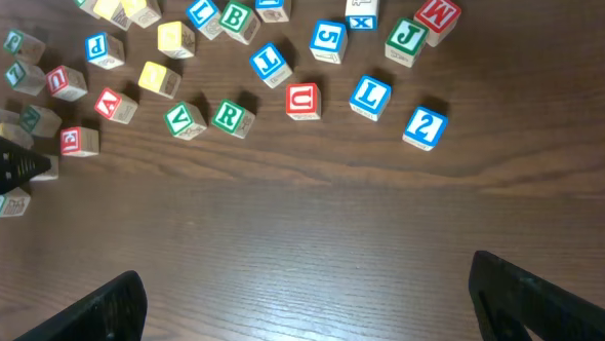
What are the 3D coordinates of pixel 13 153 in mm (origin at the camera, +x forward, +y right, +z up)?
(361, -323, 19)

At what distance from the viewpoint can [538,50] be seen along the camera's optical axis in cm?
31.1

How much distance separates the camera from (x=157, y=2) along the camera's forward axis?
41.2 cm

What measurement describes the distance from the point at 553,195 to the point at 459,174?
0.260 feet

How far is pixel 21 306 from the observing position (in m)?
0.431

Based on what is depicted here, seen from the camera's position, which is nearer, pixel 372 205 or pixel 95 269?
pixel 372 205

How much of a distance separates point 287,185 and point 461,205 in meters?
0.173

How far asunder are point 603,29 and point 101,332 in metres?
0.421

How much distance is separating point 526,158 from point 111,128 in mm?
464

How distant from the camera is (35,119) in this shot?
407 millimetres

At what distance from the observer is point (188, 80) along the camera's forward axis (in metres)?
0.394

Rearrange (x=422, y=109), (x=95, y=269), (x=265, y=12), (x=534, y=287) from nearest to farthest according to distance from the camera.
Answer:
(x=534, y=287) → (x=422, y=109) → (x=265, y=12) → (x=95, y=269)

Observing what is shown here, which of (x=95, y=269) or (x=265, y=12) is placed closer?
(x=265, y=12)

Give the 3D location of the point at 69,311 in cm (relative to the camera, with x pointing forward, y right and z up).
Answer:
(7.0, -5.0, -3.0)

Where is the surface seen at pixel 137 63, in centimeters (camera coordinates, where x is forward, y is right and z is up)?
(41.3, -20.8, 13.6)

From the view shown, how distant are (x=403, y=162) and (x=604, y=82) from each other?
0.606 ft

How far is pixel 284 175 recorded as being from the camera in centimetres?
35.9

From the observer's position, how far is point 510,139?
0.311 metres

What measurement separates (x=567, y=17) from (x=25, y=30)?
2.176ft

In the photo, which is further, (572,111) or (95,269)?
(95,269)

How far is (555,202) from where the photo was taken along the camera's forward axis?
30.0cm

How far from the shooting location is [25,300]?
430 mm

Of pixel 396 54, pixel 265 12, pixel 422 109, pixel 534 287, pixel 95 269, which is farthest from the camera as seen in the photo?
pixel 95 269
